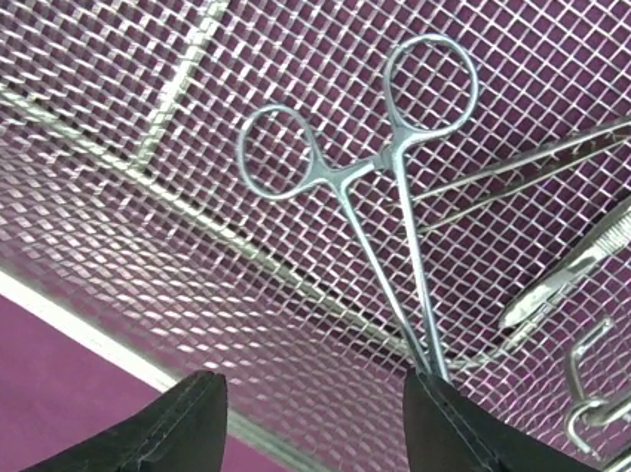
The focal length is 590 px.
**Along the gripper's pointing direction, would the scissors located at (315,171) lie beyond a 40 mm advance? (Y/N)**
Y.

**Could you work out how far sideways the hand must move to line up with the scissors located at (315,171), in mm? Roughly is fine.**
Right 3 mm.

